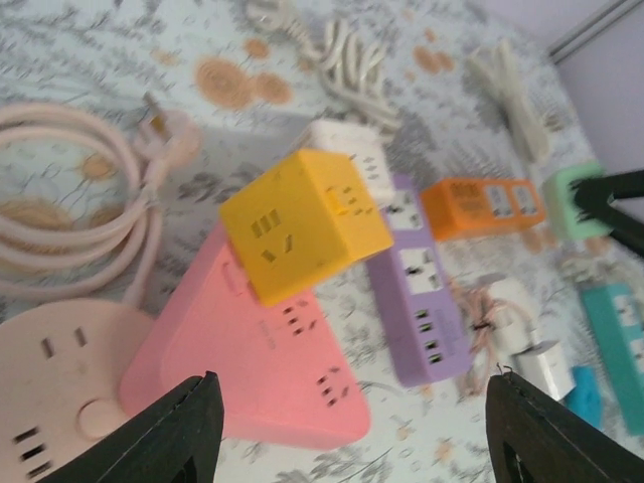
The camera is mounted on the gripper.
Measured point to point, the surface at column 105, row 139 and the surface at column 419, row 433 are 0.277 meters apart.
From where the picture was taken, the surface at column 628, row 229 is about 0.212 meters away.
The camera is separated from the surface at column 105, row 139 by 0.257 meters.
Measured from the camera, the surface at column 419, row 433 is 0.302 meters away.
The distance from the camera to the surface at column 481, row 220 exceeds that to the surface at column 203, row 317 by 0.190 meters.
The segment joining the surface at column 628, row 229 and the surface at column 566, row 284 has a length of 0.305 meters.
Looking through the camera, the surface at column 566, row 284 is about 0.485 meters away.
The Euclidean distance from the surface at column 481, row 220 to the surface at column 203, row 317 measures 0.278 meters.
